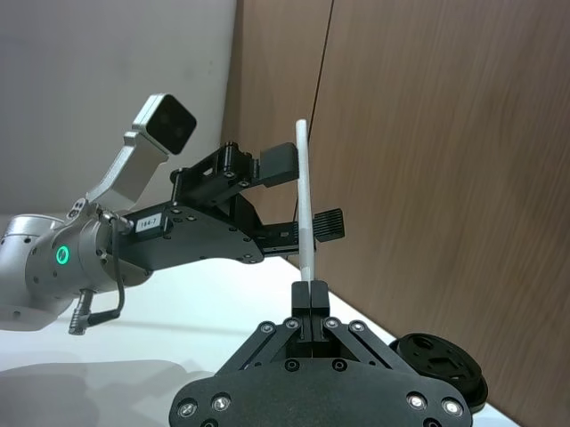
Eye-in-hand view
How far does the camera sit from the point at (167,352)? Answer in cm. Roughly is fine. Just the number.
Answer:
42
Let me know the depth of the point at (276,366). Answer in cm. Roughly is fine. Just the number.
Answer:
10
Depth of the point at (259,281) minus depth of the point at (438,319)? Answer in cm. Roughly is fine. Just the number.
Answer:
15
Estimate the distance between the camera and the point at (323,391). Answer in cm. Roughly is fine. Just the number.
Answer:
9
Is the point at (87,122) or is the point at (486,122) the farther one from the camera?
Answer:
point at (87,122)
